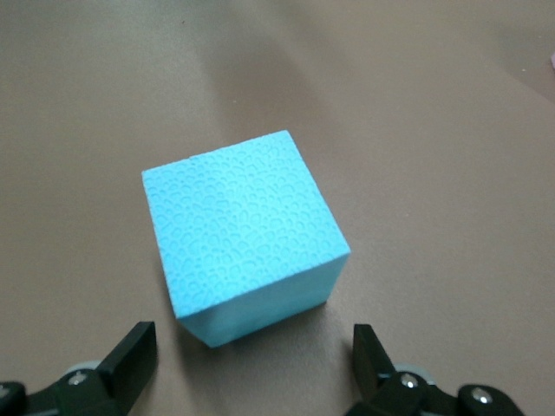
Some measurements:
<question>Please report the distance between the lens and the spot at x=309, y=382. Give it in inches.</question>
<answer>5.9 inches</answer>
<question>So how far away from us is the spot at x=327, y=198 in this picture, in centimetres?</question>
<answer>19.6 centimetres</answer>
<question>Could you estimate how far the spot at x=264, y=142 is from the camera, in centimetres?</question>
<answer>13.6 centimetres</answer>
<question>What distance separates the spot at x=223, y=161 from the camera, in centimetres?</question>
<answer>13.0 centimetres</answer>
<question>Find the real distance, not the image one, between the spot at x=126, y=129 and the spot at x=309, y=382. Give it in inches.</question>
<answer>7.3 inches</answer>
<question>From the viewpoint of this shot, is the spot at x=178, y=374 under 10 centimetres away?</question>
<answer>no</answer>
